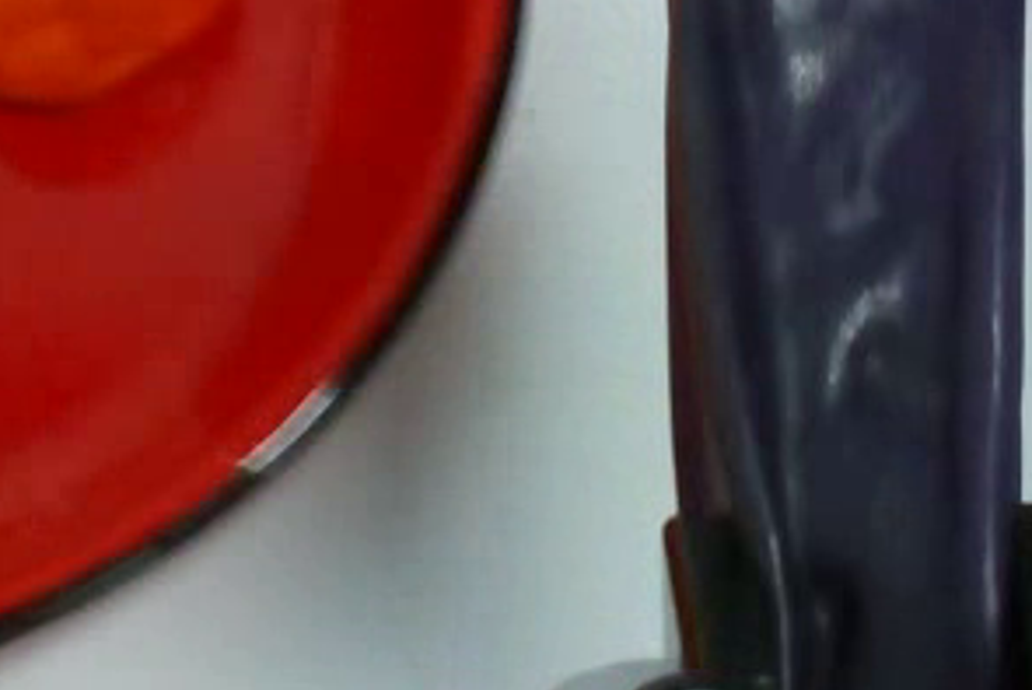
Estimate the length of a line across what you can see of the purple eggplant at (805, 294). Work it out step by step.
True size ≈ 3.0 cm
Edges: (673, 300), (1019, 285)
Apparent size = sqrt((1019 - 673)^2 + (300 - 285)^2) = 346 px
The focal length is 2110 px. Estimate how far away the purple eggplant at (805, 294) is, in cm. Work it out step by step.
Distance = focal length * true size / apparent size = 2110 * 3.0 / 346 = 18.3 cm
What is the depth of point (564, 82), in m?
0.370
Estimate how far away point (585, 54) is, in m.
0.372
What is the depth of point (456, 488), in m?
0.341
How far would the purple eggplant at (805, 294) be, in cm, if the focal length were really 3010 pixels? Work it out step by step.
Distance = focal length * true size / apparent size = 3010 * 3.0 / 346 = 26.1 cm
